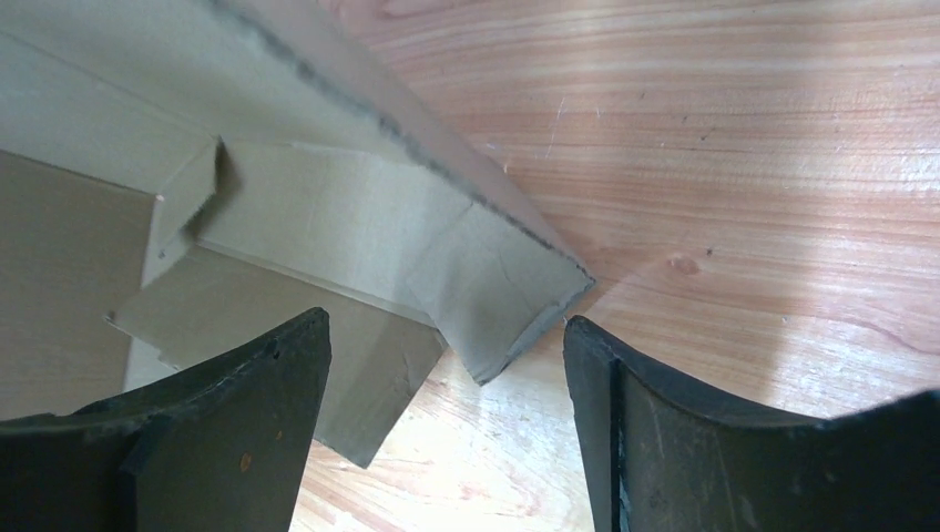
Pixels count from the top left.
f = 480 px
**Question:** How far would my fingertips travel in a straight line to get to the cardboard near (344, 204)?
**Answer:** around 3.3 in

